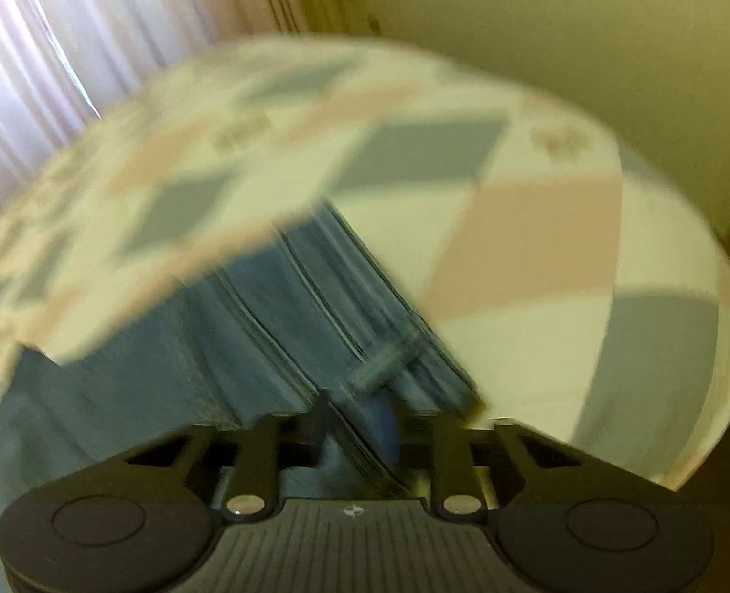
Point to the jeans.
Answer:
(310,297)

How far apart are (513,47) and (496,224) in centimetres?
133.8

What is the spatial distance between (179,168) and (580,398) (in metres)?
0.487

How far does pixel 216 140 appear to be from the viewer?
1.410 feet

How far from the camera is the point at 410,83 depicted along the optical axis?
0.430 meters

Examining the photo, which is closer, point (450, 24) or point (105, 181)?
point (105, 181)

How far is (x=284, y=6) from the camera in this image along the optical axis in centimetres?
142.3

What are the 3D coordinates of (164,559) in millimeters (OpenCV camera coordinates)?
(-31, 41, 40)

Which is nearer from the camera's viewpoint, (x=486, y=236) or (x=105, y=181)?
(x=486, y=236)

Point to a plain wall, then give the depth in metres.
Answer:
(603, 48), 0.783 metres

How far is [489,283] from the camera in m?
0.227

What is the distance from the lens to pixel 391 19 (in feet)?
4.931

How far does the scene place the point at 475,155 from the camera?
30.8 centimetres

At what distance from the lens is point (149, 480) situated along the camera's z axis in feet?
0.187

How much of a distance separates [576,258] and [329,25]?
6.908 feet

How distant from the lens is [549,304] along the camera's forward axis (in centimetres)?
20.5

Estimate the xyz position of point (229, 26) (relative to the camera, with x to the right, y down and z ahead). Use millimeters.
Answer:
(-668, -1389, 1390)

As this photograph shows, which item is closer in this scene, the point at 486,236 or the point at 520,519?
the point at 520,519

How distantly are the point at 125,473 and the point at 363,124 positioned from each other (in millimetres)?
395
